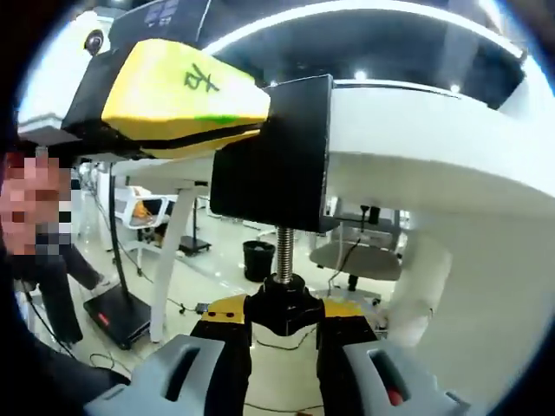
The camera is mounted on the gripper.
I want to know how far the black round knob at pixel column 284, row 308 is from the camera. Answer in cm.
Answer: about 8.3 centimeters
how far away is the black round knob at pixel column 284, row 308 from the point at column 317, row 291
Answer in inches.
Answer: about 52.7 inches
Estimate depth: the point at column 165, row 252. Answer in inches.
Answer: about 20.8 inches
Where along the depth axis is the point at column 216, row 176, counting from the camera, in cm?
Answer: about 7.5 centimeters
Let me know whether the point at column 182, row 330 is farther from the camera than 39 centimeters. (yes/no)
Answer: yes
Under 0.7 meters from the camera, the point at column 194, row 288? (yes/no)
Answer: no
